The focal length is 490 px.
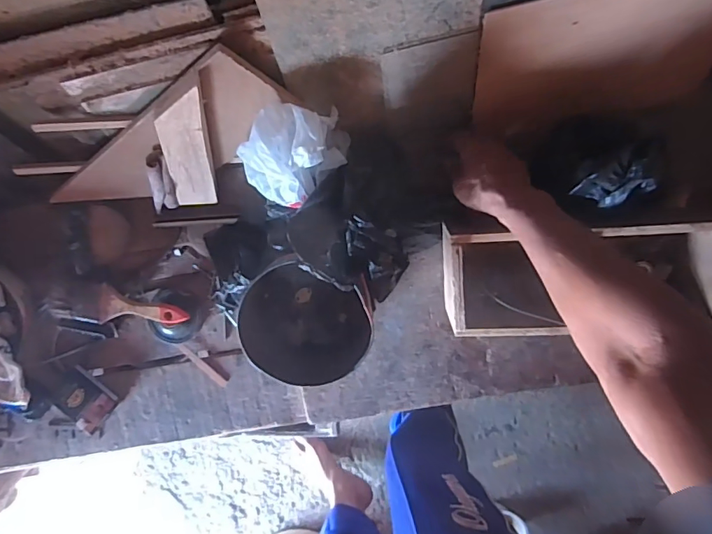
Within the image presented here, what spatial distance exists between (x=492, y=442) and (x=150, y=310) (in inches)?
35.87

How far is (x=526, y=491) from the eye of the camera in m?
1.269

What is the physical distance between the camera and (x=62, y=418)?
731 millimetres

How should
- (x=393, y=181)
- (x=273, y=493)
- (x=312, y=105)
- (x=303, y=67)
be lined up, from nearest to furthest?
1. (x=303, y=67)
2. (x=312, y=105)
3. (x=393, y=181)
4. (x=273, y=493)

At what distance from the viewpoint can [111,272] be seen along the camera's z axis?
670mm

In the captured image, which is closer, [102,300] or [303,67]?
[303,67]

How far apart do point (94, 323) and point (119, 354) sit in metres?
0.070

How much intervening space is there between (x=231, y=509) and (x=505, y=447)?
2.363ft

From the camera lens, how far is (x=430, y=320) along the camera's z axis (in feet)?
2.305

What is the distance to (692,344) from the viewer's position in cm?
33.2

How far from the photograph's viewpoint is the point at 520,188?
1.735ft

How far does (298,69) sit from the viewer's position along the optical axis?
50.7 cm

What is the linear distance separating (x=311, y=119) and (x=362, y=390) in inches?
15.83

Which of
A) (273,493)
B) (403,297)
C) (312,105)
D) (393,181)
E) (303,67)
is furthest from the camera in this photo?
(273,493)

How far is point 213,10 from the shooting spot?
460 mm

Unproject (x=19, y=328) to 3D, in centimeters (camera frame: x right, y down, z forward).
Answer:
(-45.6, 8.3, 63.0)

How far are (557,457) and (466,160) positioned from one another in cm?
92.0

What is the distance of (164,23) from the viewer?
0.454 meters

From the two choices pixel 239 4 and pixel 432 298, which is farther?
pixel 432 298

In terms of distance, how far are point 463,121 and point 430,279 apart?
0.218 m

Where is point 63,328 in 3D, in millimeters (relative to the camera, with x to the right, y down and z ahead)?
(-432, 91, 692)

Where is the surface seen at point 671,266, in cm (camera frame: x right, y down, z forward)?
(39.0, -0.3, 63.8)

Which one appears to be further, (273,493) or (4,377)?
(273,493)
